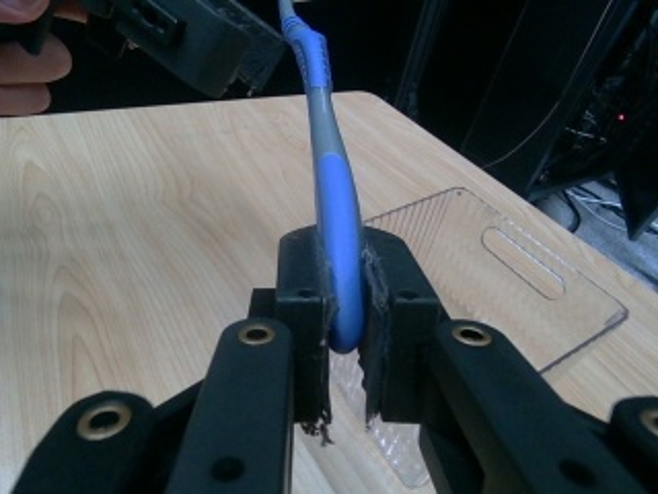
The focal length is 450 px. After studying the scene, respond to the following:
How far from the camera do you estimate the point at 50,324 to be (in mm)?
276

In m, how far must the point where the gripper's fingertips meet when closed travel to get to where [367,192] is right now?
0.369

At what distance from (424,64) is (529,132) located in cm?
41.3

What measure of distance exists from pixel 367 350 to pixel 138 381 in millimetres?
221

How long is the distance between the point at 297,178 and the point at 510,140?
50.11 inches

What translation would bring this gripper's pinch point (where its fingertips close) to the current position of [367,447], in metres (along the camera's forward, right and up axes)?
(0.148, 0.022, -0.110)

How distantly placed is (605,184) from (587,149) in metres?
0.310

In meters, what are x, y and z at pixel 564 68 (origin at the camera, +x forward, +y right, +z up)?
(1.355, 0.684, 0.520)

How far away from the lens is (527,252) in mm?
251

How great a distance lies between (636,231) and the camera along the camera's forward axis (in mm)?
1547

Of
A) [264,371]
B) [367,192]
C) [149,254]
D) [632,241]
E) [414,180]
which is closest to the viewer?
[264,371]

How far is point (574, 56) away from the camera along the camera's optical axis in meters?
1.325

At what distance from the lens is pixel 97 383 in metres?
0.253

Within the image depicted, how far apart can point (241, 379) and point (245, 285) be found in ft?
0.925

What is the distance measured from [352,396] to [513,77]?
1.454 meters

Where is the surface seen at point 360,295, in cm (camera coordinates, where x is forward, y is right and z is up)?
(8.9, 0.6, -1.0)

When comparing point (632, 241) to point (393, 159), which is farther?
point (632, 241)

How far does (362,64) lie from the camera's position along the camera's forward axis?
1.502 metres

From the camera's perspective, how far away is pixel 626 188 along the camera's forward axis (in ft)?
5.748

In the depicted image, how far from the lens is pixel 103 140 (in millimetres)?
452

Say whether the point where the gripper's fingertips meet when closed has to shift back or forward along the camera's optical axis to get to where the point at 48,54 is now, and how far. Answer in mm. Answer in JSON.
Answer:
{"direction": "forward", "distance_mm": 79}

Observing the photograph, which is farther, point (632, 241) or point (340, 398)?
point (632, 241)

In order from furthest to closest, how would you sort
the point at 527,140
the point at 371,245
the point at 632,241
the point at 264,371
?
the point at 632,241, the point at 527,140, the point at 371,245, the point at 264,371

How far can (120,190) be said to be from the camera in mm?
394

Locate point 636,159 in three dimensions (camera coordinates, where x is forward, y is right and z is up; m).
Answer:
(1.784, 1.162, 0.332)

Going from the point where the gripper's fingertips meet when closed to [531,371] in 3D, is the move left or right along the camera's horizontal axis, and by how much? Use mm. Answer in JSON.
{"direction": "right", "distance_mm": 29}

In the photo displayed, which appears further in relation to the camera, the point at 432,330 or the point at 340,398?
the point at 340,398
